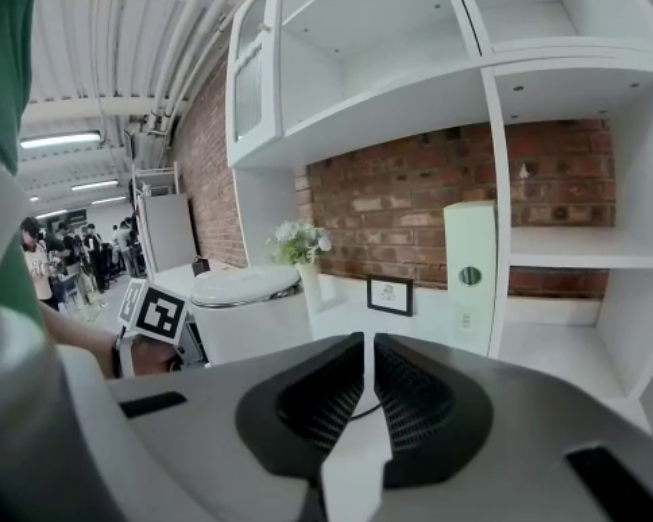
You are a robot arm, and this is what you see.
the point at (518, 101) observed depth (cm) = 17
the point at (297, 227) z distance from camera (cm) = 53
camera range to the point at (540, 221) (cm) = 32
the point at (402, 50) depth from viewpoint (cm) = 36
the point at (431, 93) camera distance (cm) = 23
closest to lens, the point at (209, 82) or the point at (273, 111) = point at (273, 111)
